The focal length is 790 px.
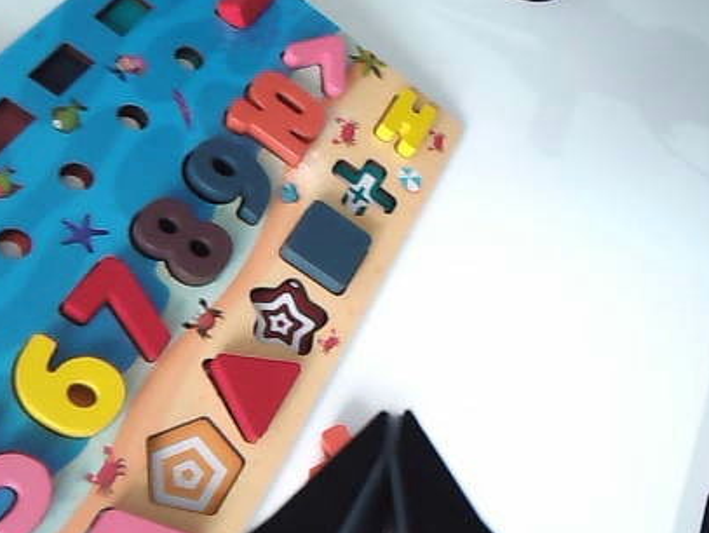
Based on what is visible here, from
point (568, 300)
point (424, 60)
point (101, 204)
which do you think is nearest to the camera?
point (101, 204)

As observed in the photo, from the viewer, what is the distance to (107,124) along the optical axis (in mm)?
396

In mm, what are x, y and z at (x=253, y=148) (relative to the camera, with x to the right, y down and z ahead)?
(-52, -60, 421)

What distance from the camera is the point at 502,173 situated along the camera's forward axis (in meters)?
0.48

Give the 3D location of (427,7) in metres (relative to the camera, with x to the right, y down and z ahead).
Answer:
(0.051, -0.177, 0.553)

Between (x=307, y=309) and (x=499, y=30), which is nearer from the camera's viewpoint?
(x=307, y=309)

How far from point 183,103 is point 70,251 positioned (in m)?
0.10

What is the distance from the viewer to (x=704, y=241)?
1.568ft

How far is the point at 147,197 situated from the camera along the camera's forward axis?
1.268 feet

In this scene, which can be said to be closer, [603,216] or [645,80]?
[603,216]

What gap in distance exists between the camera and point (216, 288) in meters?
0.38

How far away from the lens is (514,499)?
14.58 inches

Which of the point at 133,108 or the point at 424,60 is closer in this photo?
the point at 133,108

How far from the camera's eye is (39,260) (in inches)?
13.89

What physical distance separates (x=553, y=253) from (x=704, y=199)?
0.12 meters

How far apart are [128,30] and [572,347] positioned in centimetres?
28.4

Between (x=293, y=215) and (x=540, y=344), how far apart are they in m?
0.15

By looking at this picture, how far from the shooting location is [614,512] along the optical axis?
14.86 inches

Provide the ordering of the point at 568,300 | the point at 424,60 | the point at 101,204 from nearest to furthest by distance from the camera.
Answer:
the point at 101,204 < the point at 568,300 < the point at 424,60

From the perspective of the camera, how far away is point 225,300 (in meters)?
0.38

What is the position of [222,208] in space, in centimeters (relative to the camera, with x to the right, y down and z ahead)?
(-6.4, -2.8, 40.0)

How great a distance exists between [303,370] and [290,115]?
0.459 feet
